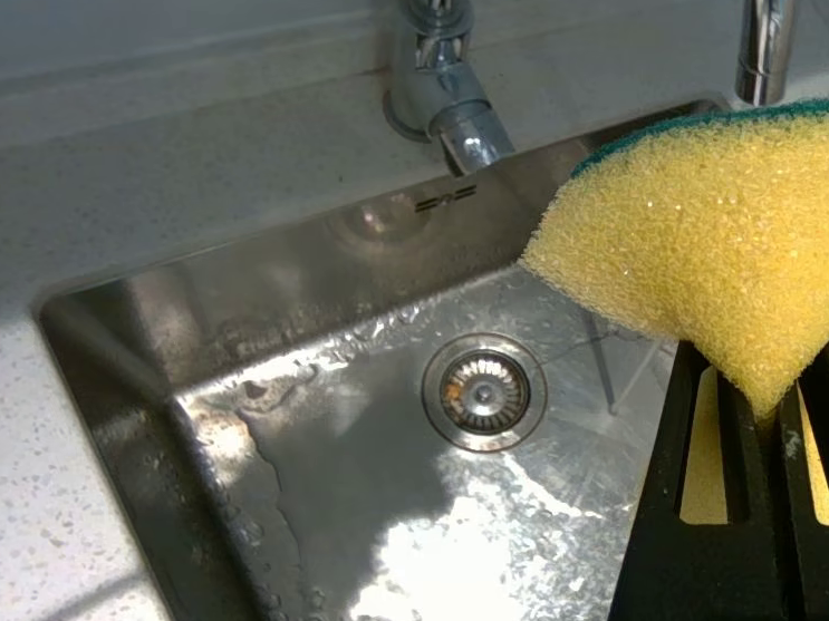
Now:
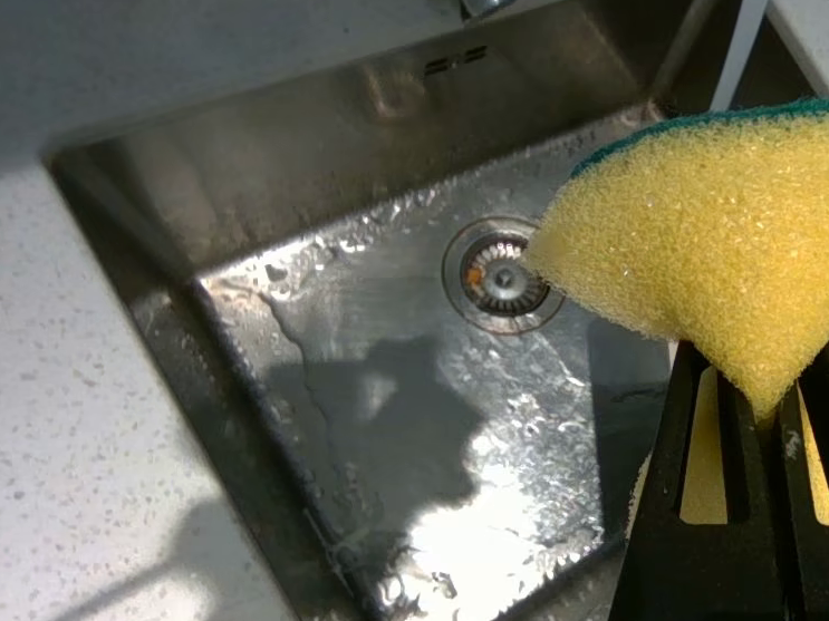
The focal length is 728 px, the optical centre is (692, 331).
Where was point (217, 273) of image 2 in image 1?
[196, 391]
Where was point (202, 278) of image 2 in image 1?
[180, 397]
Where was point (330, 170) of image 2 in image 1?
[317, 294]
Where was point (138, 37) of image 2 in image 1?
[138, 187]
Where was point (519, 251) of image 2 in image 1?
[499, 365]
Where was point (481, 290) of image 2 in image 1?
[460, 406]
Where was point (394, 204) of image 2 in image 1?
[377, 322]
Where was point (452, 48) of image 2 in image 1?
[443, 189]
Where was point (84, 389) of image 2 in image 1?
[52, 545]
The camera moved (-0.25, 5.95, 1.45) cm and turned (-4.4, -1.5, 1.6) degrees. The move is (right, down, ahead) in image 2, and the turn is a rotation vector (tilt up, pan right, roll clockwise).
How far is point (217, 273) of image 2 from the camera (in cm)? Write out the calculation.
Match in image 1: (196, 391)
Lens distortion: small
Corrected for the turn = (196, 391) rotated by (4.4, 1.5, -1.6) degrees = (226, 348)
Disparity in y = 348 - 273 = 75 px
Pixels from centre = 348 - 331 = 17 px
Depth = (focal length * move down - pixels from centre * move ahead) / disparity = (728 * 5.95 - 17 * 1.45) / 75 = (4331.6 - 24.65) / 75 = 4306.95 / 75 = 57.4 cm
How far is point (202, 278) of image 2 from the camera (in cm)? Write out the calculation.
Match in image 1: (180, 397)
Lens distortion: small
Corrected for the turn = (180, 397) rotated by (4.4, 1.5, -1.6) degrees = (211, 354)
Disparity in y = 354 - 278 = 76 px
Pixels from centre = 354 - 331 = 23 px
Depth = (focal length * move down - pixels from centre * move ahead) / disparity = (728 * 5.95 - 23 * 1.45) / 76 = (4331.6 - 33.35) / 76 = 4298.25 / 76 = 56.6 cm
